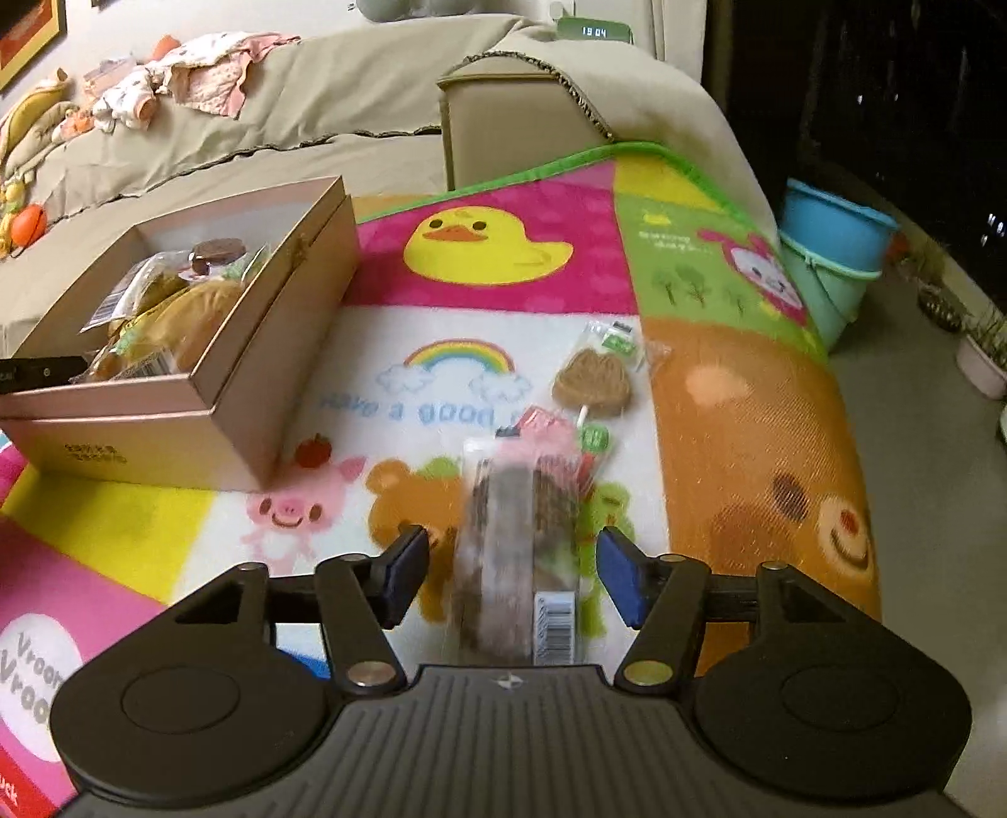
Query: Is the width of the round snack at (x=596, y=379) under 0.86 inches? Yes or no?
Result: No
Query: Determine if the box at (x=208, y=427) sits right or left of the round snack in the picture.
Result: Left
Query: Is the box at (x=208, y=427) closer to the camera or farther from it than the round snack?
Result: Closer
